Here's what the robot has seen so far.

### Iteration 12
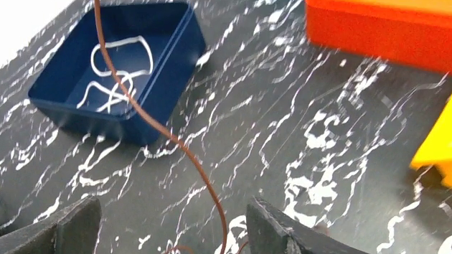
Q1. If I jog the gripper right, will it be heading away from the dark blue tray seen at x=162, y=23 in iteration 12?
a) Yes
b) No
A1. a

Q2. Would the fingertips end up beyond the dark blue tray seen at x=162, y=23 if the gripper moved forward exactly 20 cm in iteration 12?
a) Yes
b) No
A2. b


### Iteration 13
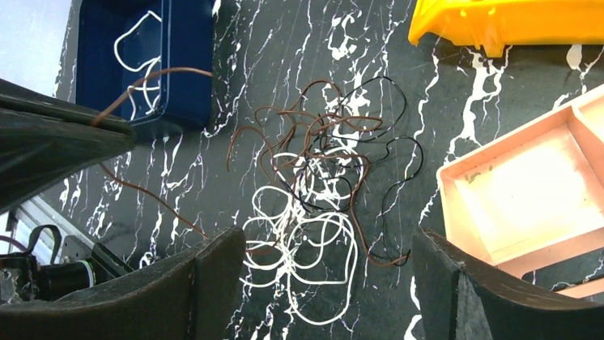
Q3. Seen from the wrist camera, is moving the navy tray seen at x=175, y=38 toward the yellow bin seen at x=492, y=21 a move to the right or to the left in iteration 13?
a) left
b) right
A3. b

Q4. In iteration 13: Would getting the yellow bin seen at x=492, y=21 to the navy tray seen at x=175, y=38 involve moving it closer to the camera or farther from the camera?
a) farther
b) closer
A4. a

